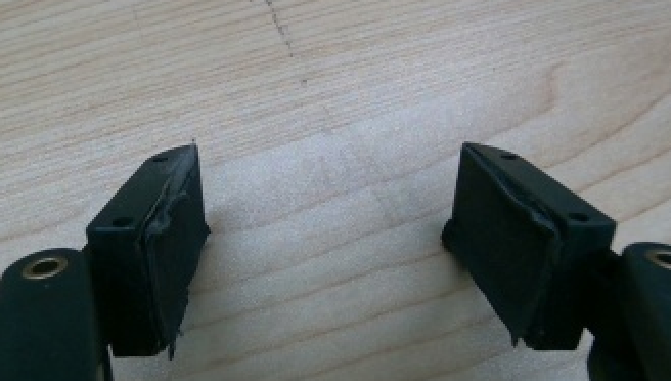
camera range to the surface at 60,242:
101mm
measured depth of the surface at 365,195:
112mm
range to the surface at 563,142:
124mm
the surface at 60,242 / the surface at 414,78 distance:
103mm
